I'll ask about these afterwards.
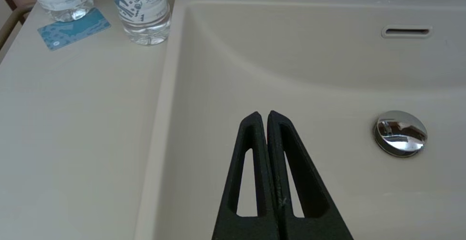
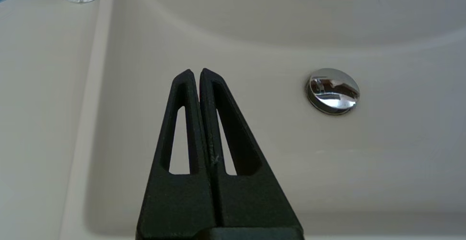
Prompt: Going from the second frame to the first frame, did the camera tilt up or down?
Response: up

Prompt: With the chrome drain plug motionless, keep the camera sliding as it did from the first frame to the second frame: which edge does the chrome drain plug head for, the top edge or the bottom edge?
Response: the top edge

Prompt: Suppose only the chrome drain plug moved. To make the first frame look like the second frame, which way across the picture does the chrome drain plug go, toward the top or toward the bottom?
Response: toward the top

